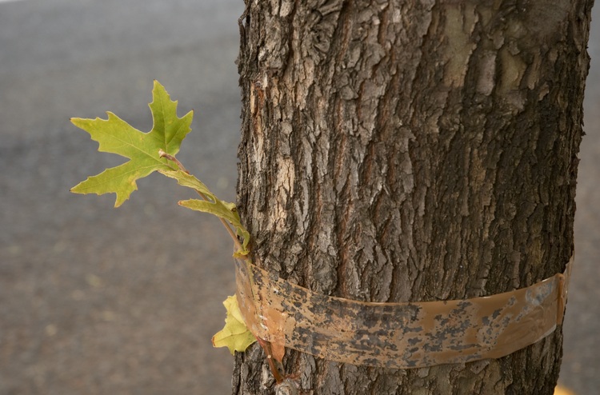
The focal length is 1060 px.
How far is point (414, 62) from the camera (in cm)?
67.2
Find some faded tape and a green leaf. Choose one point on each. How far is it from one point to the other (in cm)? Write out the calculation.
Faded tape: at (399, 321), depth ~ 71.9 cm
Green leaf: at (134, 146), depth ~ 77.5 cm
Offset in the image plane ~ 22.4 cm
Depth offset = 77.5 - 71.9 = 5.6 cm
Distance = sqrt(offset in the image plane**2 + depth offset**2) = sqrt(22.4**2 + 5.6**2) = 23.1 cm
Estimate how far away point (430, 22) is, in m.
0.663
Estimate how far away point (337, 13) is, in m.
0.673
